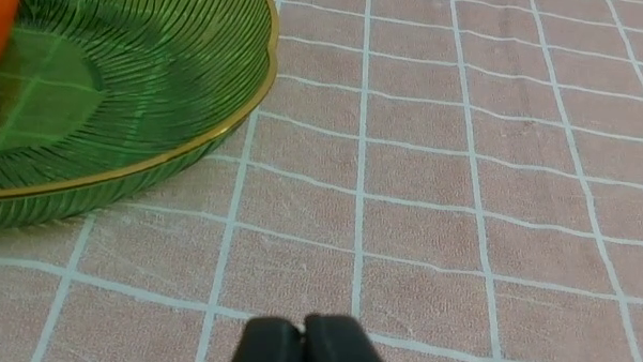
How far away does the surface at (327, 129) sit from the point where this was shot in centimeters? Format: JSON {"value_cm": 42.7}
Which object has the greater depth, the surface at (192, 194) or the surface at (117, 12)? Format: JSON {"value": "surface at (117, 12)"}
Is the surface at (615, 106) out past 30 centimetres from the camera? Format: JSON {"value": true}
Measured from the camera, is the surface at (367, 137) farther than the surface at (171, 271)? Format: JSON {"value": true}
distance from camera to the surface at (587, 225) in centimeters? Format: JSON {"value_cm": 40.1}
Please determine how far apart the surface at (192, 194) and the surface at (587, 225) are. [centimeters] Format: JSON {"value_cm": 16.1}
